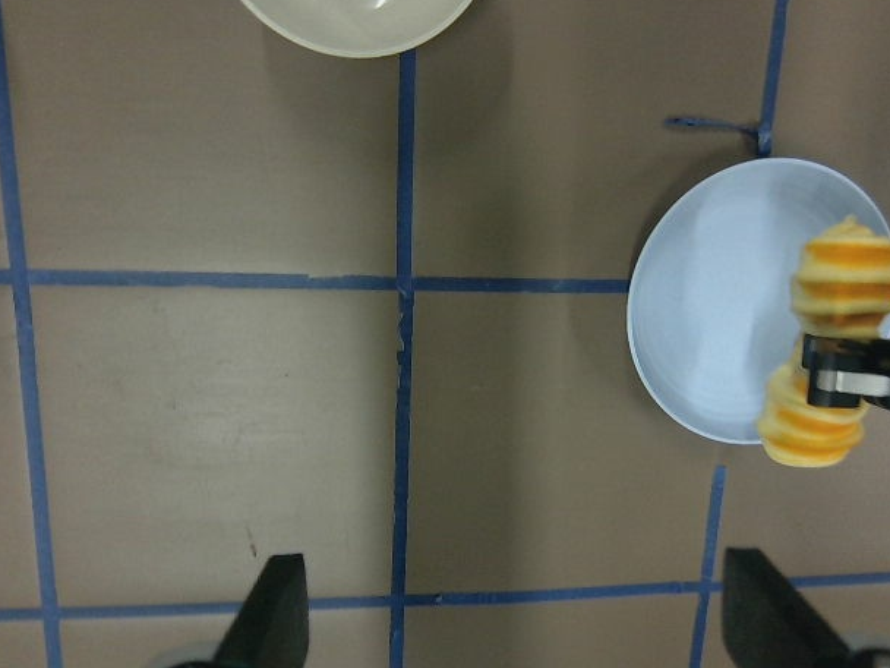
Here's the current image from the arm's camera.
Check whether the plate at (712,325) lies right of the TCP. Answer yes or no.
Yes.
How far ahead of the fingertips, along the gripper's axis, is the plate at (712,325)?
Estimated 13.0 in.
